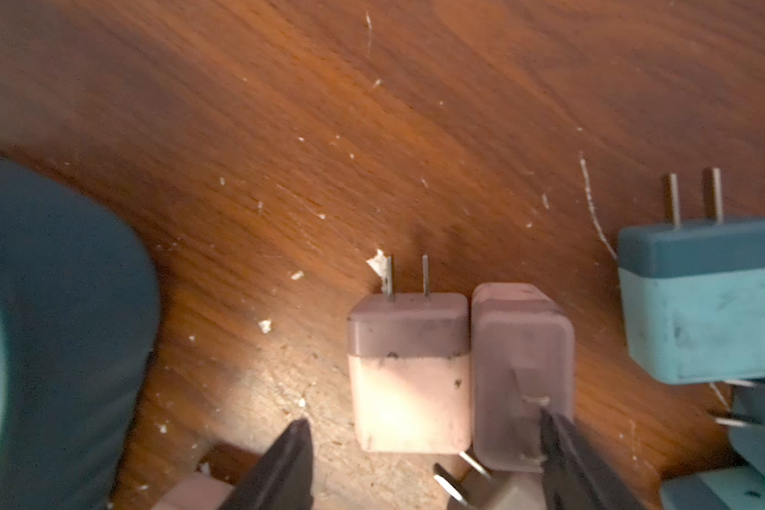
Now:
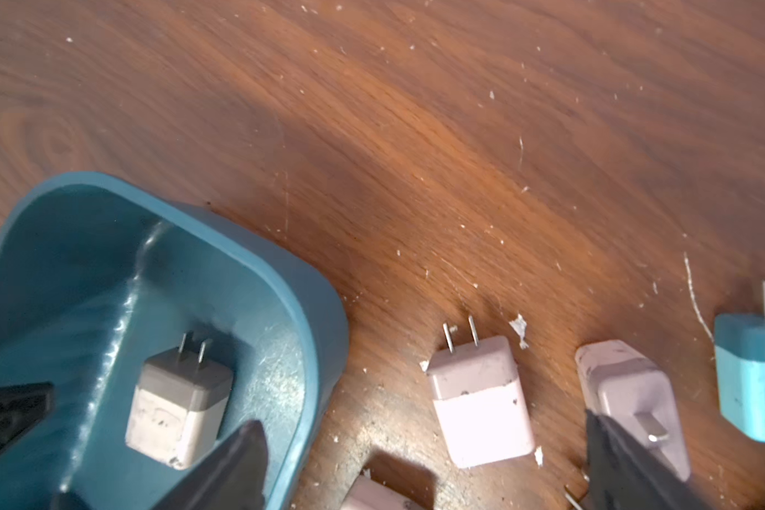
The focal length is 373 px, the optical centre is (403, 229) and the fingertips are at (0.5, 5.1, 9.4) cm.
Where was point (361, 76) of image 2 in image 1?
out of view
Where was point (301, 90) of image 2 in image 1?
out of view
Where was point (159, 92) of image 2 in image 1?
out of view
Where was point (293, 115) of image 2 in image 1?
[71, 4]
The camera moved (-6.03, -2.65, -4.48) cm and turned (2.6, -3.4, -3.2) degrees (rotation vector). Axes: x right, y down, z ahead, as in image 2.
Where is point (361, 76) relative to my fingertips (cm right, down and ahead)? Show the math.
In image 1: out of view, so can't triangulate
Estimated depth ~ 20.2 cm
Right of the camera ~ -2.3 cm
Down from the camera ~ -7.7 cm
From the fingertips = (right, down, depth) - fingertips = (-2.3, -7.7, 20.2) - (0.5, 5.1, 9.4) = (-2.8, -12.8, 10.8) cm
Between the fingers? no
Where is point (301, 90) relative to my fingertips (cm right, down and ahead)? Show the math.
In image 1: out of view, so can't triangulate
Estimated depth ~ 20.8 cm
Right of the camera ~ -5.7 cm
Down from the camera ~ -7.2 cm
From the fingertips = (right, down, depth) - fingertips = (-5.7, -7.2, 20.8) - (0.5, 5.1, 9.4) = (-6.2, -12.3, 11.4) cm
Between the fingers? no
